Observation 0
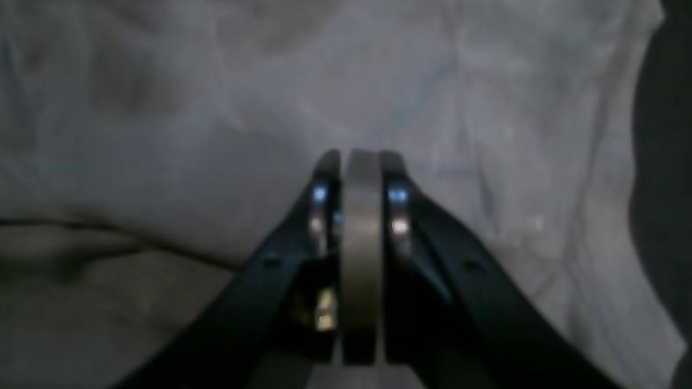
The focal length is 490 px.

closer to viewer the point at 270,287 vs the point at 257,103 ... point at 270,287
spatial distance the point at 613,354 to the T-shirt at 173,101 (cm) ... 20.0
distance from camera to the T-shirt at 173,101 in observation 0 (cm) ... 19.9
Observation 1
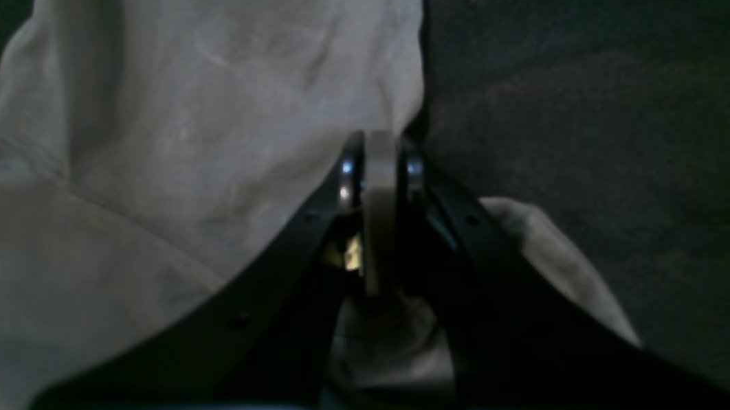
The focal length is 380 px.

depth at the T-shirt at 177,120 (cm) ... 13.5
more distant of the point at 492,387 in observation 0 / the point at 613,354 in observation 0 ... point at 613,354 in observation 0
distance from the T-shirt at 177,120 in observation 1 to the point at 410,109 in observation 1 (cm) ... 8.2
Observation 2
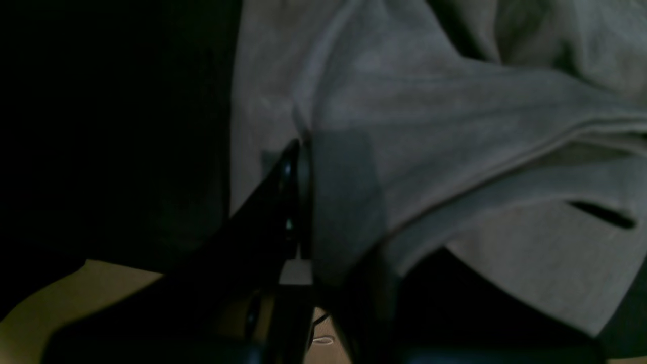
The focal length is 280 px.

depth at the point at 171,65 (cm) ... 13.5
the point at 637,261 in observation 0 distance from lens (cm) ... 19.1
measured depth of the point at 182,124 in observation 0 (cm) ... 19.8
